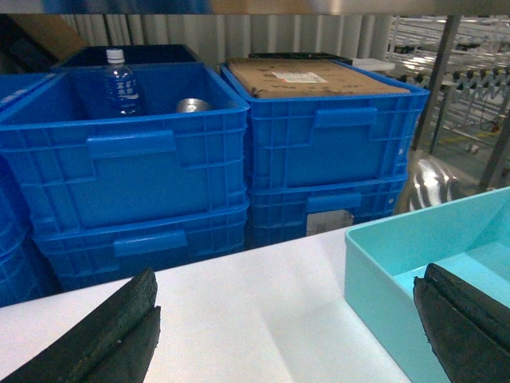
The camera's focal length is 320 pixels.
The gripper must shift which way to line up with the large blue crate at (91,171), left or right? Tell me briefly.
Left, I think.
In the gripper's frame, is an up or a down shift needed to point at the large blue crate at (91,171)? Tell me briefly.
It's down in the gripper's frame.
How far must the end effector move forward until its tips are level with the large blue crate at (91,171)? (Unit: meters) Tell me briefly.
0.305 m ahead.
